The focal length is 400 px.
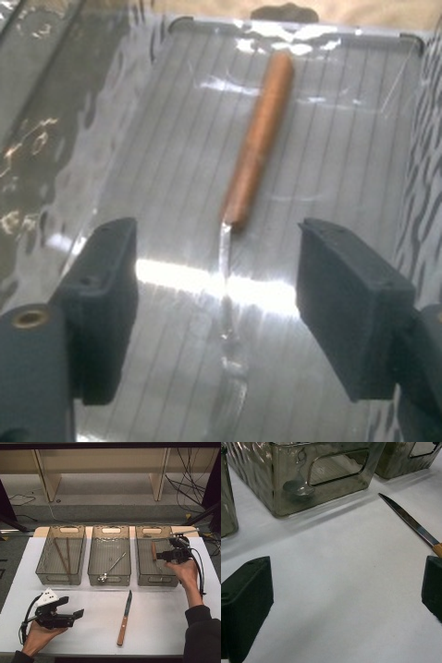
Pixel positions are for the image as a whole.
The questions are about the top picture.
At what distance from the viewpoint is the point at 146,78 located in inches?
9.18

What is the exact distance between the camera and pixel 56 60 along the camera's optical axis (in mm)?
157

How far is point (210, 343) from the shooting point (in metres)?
0.178

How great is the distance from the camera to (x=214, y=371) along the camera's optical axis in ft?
0.569

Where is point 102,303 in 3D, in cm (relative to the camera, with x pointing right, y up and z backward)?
(-2.1, -1.5, -6.9)

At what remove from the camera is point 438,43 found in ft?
0.662

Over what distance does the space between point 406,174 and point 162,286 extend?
128 millimetres

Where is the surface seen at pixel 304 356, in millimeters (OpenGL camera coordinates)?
(35, -57, -173)

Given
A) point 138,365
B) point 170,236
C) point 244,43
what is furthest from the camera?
point 244,43

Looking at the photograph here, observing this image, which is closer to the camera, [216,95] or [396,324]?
[396,324]

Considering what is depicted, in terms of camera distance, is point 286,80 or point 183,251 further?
point 286,80

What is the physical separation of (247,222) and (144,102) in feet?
0.318

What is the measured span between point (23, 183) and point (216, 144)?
104 mm

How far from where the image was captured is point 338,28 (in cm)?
23.6

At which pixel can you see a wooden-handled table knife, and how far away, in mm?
(256, 138), 207 mm

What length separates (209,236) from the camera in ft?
0.647

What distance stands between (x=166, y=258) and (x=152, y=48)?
127mm

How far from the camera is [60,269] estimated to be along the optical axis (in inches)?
7.36
